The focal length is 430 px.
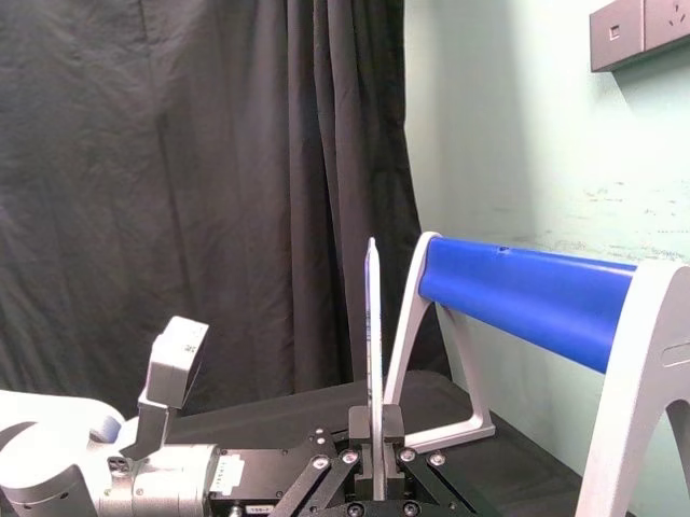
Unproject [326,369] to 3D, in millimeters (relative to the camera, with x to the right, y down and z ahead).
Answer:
(-57, 258, 1046)

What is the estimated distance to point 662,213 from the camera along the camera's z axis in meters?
0.603

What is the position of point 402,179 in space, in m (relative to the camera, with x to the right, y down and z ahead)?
(0.127, -0.205, 1.012)

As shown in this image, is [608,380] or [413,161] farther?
[413,161]

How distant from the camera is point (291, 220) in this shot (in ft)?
3.363

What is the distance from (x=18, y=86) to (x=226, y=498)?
1.318 metres

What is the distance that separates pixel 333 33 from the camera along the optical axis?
34.34 inches

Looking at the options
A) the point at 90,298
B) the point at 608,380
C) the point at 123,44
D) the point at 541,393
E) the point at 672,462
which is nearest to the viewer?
the point at 608,380

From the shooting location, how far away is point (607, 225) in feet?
2.268

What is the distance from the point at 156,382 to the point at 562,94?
78.9 centimetres

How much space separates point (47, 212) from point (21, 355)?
42.3 cm

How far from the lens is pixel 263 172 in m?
1.108

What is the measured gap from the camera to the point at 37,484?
0.285 meters

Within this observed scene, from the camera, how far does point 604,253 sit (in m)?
0.705

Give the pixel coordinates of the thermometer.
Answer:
[373,323]

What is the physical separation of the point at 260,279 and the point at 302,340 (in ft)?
0.698

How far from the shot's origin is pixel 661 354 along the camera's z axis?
23.3 cm

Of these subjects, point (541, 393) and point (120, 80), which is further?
point (120, 80)
